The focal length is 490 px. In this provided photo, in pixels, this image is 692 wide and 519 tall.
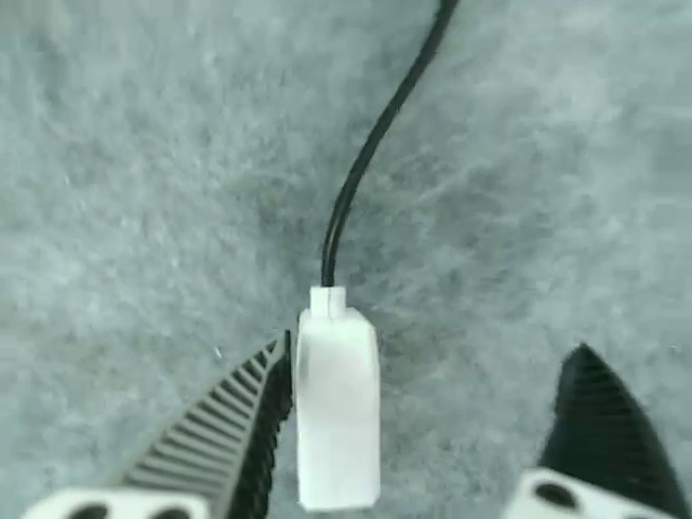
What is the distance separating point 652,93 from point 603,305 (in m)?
0.059

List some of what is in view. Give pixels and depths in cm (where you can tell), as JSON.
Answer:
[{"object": "white cord-end block", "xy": [337, 411]}, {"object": "desk", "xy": [131, 162], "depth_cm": 12.2}]

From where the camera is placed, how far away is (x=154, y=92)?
11.8 cm

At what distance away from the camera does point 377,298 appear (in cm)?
13.8

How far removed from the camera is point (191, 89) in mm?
119

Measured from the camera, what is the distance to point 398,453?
148mm

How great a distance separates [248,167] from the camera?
12.6cm

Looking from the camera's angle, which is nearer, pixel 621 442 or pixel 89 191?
pixel 621 442

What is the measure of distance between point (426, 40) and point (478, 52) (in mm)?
13

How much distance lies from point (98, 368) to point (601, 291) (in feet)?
0.466

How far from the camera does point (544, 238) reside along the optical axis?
0.137 metres

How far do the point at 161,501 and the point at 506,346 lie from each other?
0.105m

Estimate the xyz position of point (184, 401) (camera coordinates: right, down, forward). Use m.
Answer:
(-0.042, 0.041, 0.136)

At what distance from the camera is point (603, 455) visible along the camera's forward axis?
7.9cm

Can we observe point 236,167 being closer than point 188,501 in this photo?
No

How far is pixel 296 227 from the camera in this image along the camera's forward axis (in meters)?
0.131

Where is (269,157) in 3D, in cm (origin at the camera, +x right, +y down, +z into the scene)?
(-1.7, -2.5, 12.5)

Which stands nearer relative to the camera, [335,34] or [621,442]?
[621,442]
